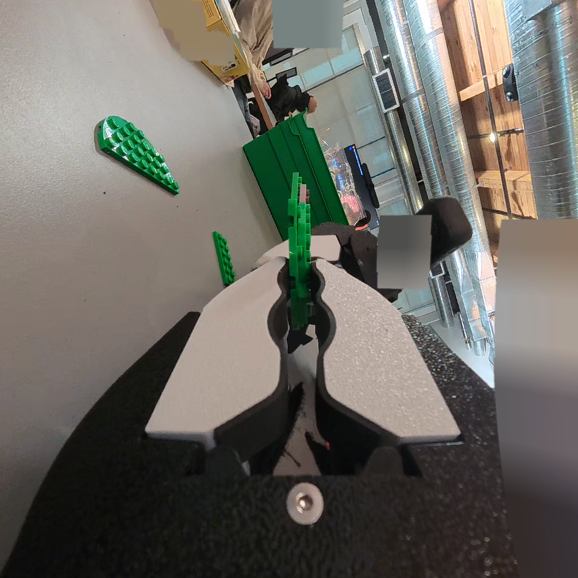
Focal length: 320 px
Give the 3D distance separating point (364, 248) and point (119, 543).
27.9 cm
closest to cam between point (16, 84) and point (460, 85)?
point (16, 84)
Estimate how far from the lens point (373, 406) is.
6.8 cm
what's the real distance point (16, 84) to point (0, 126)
2.6 cm
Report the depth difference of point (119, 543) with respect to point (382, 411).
-2.1 cm
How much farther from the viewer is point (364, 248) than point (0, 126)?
19.1 cm
